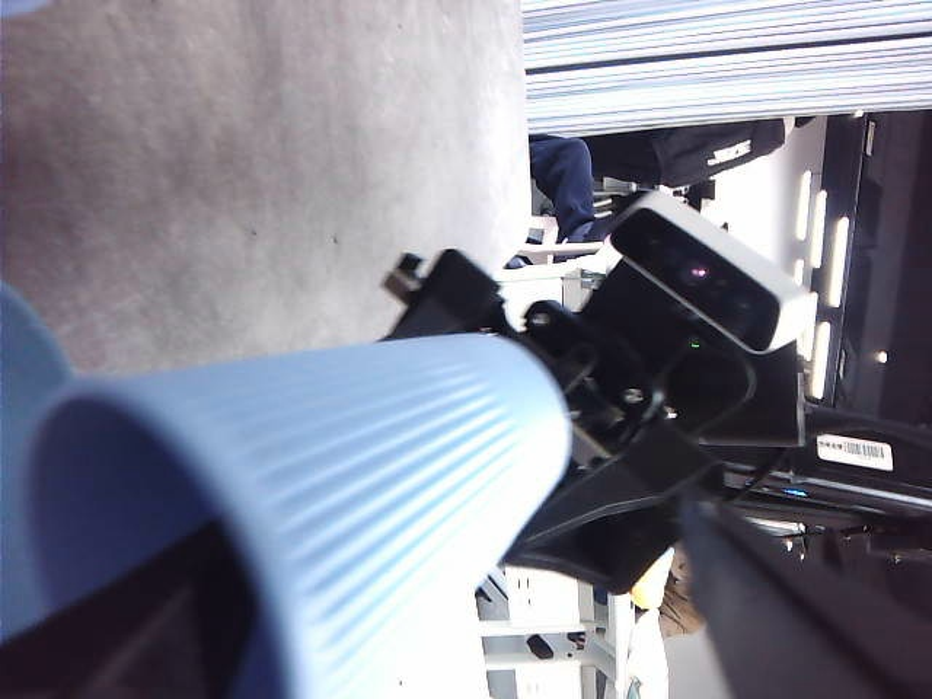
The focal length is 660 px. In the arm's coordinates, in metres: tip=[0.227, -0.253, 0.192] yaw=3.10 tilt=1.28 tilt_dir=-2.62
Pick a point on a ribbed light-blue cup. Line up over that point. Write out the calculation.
Ribbed light-blue cup: pixel (370, 474)
Where the gripper would land: (475, 509)
Error right in the picture ≈ -0.025 m
Error up in the picture ≈ 0.006 m
Picture right, in the arm's axes = (cos(yaw), sin(yaw)) = (cos(3.10), sin(3.10)) = (-0.999, 0.042)
Picture up, in the arm's axes = (-sin(yaw), cos(yaw)) = (-0.042, -0.999)
Move = error right × picture right + error up × picture up = -0.025 × (-0.999, 0.042) + 0.006 × (-0.042, -0.999) = (0.025, -0.007) m
Target = tip + move = (0.227, -0.253) + (0.025, -0.007) = (0.252, -0.260) m
Length of the move = √(0.025² + (-0.007)²) = 0.026 m
Already lined up (within 0.02 m)? 0.026 ≥ 0.02, so no
